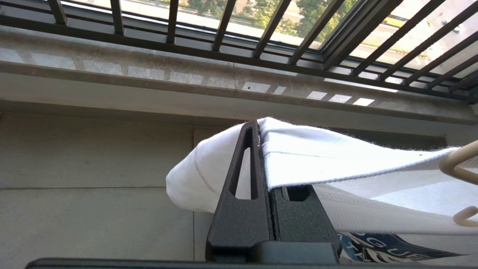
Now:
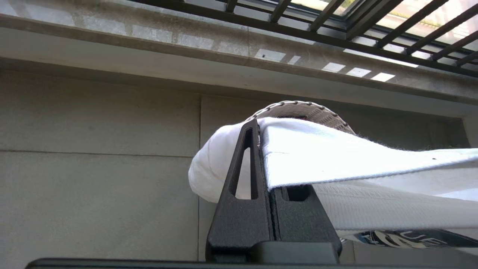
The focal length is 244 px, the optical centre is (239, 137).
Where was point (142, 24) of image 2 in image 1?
[137, 64]
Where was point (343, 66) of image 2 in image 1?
[325, 94]
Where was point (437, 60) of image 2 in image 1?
[410, 84]
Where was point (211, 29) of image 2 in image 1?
[200, 66]
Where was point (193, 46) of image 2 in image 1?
[184, 81]
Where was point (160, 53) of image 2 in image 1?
[154, 90]
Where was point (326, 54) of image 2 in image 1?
[307, 84]
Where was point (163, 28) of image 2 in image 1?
[156, 68]
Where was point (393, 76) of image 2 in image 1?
[372, 100]
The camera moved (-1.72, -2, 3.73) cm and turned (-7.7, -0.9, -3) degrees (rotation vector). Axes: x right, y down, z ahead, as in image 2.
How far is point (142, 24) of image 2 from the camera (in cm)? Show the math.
Match in image 1: (137, 64)
Lens distortion: small
With the camera's turn undone = (137, 64) rotated by (7.7, 0.9, 3) degrees = (141, 22)
Parallax in y = 22 − 24 = -2 px, too small to triangulate
Depth ≈ 63.5 cm
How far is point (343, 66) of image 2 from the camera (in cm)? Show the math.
Match in image 1: (325, 94)
Lens distortion: small
With the camera's turn undone = (325, 94) rotated by (7.7, 0.9, 3) degrees = (335, 64)
Parallax in x = 335 − 343 = -8 px, too small to triangulate
Depth ≈ 83.9 cm
